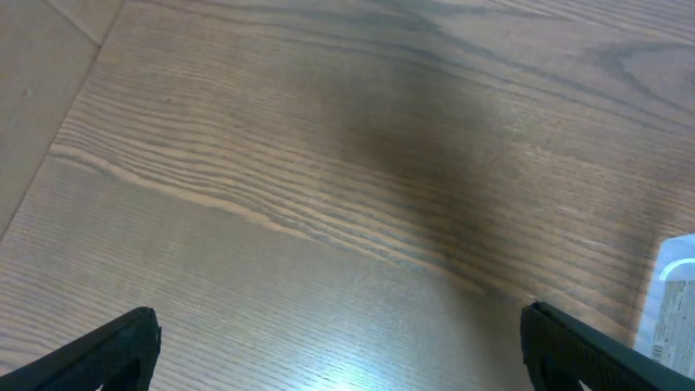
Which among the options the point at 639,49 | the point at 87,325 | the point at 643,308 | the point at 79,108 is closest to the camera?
the point at 643,308

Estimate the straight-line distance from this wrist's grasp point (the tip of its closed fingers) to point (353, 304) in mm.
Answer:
224

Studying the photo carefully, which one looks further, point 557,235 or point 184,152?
point 184,152

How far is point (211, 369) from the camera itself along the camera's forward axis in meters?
0.31

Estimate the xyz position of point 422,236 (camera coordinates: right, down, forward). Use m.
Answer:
(0.066, 0.036, 0.320)

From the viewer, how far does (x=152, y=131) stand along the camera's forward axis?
0.36 m

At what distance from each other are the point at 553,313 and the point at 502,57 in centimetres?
33.6

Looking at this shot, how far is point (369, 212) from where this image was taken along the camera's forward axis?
0.33 metres

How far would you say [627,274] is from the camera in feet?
0.99

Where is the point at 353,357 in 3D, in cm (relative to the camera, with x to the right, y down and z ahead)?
(0.3, 13.8, 30.0)

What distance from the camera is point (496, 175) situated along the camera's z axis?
0.33 metres

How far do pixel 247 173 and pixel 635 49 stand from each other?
40.4 cm

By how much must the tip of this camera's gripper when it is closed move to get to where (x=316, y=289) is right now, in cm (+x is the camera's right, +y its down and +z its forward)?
(-2.9, 5.0, 22.0)

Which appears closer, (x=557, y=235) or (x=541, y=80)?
(x=557, y=235)

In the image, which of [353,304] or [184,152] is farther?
[184,152]

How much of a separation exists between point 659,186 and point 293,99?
1.153ft

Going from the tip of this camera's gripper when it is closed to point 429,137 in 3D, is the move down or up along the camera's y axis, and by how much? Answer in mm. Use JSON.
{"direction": "up", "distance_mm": 90}

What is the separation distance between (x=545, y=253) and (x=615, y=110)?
0.16m

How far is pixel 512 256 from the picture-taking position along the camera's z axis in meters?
0.31

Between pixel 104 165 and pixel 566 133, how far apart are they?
0.46m

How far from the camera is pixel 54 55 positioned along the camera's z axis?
1.142ft

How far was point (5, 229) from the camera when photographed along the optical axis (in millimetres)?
347

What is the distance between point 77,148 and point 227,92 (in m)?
0.17

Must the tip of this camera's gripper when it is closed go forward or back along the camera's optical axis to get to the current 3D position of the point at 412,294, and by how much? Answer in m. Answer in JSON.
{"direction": "forward", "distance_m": 0.213}

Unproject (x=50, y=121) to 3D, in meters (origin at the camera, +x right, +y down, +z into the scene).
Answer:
(-0.310, -0.078, 0.361)

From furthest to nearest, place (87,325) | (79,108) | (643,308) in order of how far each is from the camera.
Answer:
(79,108)
(87,325)
(643,308)

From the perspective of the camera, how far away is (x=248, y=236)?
33.0 centimetres
